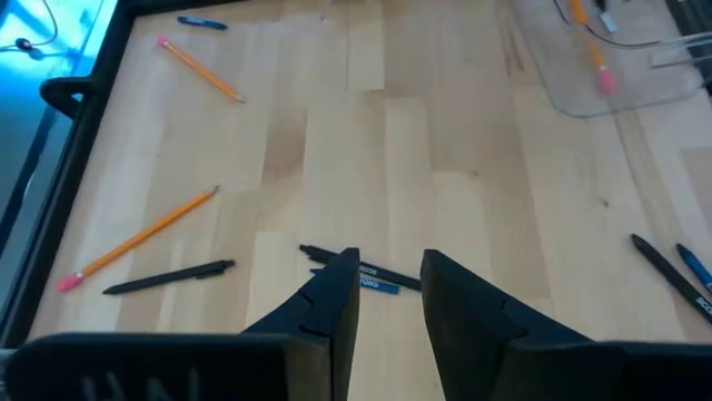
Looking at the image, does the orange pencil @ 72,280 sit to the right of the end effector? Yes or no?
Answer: no
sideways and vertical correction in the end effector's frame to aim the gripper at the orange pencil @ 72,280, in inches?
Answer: You'd move 12.8 in to the left and 6.1 in down.
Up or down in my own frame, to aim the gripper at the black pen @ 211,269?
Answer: For pointing at the black pen @ 211,269, the required vertical shift in the gripper frame is down.
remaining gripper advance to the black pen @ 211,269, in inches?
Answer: It's 8.9 in.
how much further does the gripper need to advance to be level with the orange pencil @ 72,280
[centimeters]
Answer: That'd be 24.0 cm.
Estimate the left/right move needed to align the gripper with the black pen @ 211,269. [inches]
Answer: From here, 6.4 in to the left.
